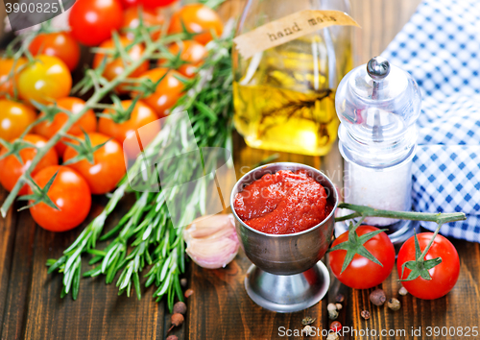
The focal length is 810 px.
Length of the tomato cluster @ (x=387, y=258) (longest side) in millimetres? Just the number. 63
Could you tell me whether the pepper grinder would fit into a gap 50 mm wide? Yes.
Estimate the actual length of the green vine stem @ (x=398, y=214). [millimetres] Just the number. 62
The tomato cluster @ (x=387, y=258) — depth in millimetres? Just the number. 392
